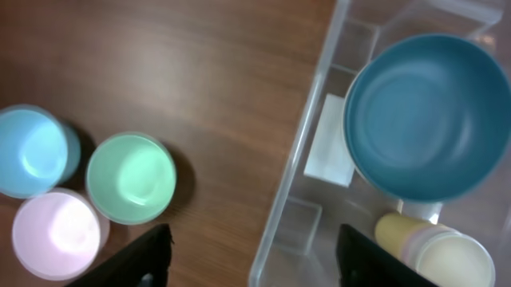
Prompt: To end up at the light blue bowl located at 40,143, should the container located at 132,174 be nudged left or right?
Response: Left

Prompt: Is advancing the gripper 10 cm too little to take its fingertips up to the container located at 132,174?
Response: Yes

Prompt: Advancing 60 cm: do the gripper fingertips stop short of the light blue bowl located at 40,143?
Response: No

